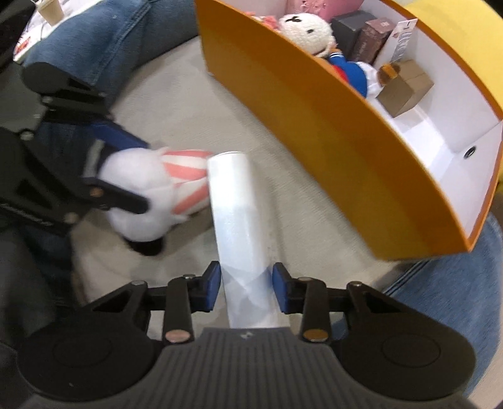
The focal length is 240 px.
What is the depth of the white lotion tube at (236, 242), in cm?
14.4
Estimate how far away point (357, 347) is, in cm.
4.8
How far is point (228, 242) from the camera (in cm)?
13.2
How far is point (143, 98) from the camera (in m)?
0.236
